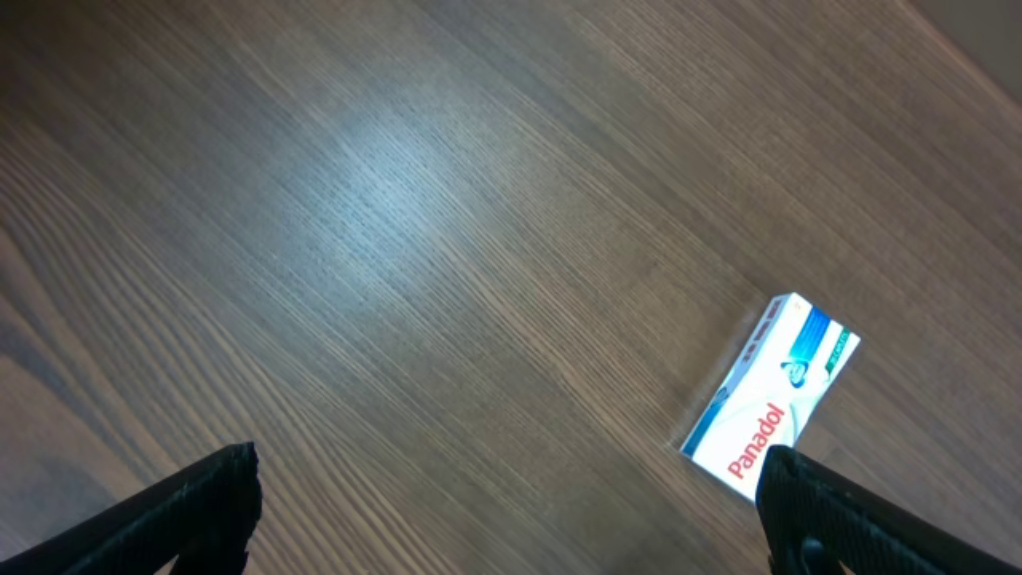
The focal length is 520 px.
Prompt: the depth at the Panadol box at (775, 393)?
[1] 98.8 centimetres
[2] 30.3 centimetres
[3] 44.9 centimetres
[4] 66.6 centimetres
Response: 2

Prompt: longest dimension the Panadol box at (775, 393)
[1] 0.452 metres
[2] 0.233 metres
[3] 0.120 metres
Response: 3

